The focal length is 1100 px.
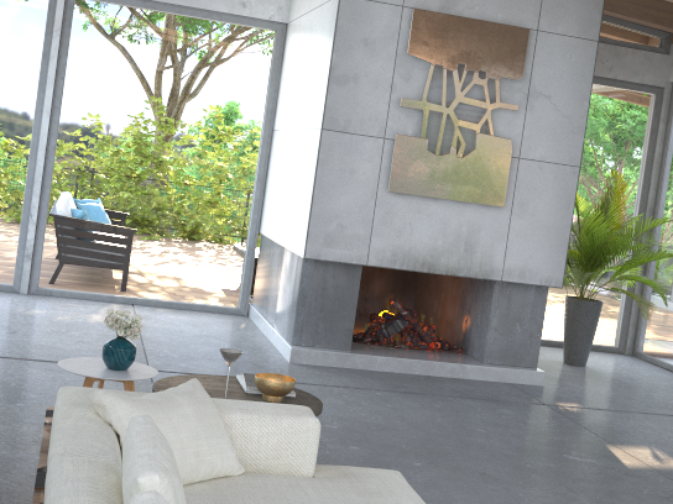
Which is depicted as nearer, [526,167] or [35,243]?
[526,167]

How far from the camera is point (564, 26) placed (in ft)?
26.9

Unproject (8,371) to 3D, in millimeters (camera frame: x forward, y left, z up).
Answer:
(6525, 1929, -699)

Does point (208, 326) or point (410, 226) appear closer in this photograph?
point (410, 226)

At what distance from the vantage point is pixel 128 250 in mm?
9788

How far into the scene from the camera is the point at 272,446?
4106 millimetres

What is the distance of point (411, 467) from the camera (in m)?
5.58

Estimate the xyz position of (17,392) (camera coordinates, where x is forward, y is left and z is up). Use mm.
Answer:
(6050, 1734, -763)

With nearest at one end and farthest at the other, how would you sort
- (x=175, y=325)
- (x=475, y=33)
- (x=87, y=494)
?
1. (x=87, y=494)
2. (x=475, y=33)
3. (x=175, y=325)

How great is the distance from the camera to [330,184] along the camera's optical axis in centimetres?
793

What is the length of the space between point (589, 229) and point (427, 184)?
2277 millimetres

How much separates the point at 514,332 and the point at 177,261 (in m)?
3.18

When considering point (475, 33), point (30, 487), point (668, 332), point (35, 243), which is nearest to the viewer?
point (30, 487)

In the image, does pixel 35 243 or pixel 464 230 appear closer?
pixel 464 230

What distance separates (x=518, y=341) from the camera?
8519 mm

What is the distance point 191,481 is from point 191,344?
14.8ft

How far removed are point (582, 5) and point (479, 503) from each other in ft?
14.8

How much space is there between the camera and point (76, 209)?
966 centimetres

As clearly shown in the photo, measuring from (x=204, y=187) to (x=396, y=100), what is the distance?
2.56 m

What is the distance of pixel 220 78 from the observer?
9807 mm

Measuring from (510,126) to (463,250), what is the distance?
99 cm

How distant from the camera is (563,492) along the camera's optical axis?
5.50 m

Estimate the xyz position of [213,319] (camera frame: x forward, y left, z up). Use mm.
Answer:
(9571, 1066, -583)
